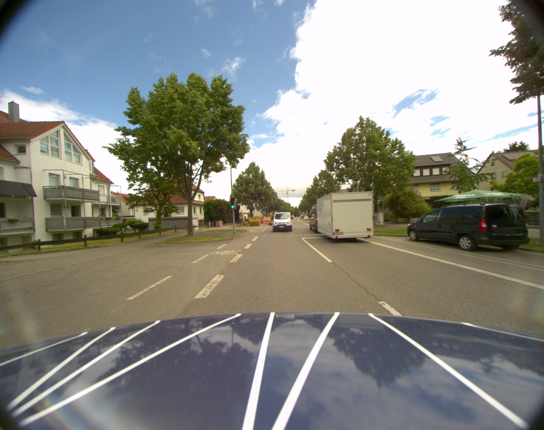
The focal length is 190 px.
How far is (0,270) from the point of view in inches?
269

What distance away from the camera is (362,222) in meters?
9.70

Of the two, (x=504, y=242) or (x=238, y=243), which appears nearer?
(x=504, y=242)

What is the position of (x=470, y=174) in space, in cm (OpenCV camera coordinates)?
(3288, -710, 3187)

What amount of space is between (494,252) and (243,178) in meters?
40.3

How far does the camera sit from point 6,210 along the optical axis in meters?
14.8

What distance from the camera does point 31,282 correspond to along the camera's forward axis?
552cm

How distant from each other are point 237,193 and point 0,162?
99.0ft

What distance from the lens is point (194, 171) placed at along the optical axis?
51.0 ft

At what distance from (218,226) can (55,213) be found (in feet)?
59.2

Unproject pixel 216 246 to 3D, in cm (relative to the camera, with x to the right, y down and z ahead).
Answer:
(-331, 174, 1121)

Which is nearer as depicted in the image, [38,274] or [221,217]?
[38,274]

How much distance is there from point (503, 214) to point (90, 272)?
14.9 meters

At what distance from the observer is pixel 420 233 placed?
9569mm

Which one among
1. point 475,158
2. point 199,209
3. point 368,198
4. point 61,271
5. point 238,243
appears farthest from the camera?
point 199,209

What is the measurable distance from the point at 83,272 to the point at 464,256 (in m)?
13.5

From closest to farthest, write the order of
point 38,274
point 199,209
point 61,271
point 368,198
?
point 38,274, point 61,271, point 368,198, point 199,209

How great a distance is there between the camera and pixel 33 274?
626 cm

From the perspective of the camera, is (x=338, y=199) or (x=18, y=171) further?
(x=18, y=171)

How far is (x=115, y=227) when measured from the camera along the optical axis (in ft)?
74.5

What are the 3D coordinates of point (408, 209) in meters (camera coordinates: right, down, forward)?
(14.92, -0.90, 21.04)

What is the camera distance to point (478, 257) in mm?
6925

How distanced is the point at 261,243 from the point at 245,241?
64.5 inches
